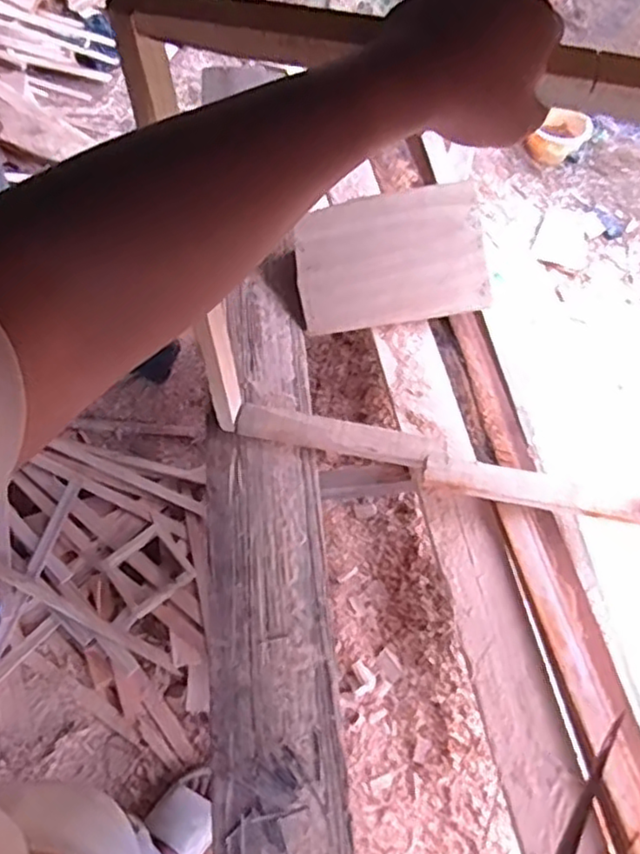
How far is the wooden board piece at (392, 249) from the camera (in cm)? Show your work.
Edge pixels: (297, 272), (483, 244)
Actual size ~ 29.6 cm
Size in pixels = sqrt((483 - 297)**2 + (272 - 244)**2) = 188 px
Focal length ~ 670 px
Distance = focal length * actual size / size in pixels = 670 * 29.6 / 188 = 105.5 cm
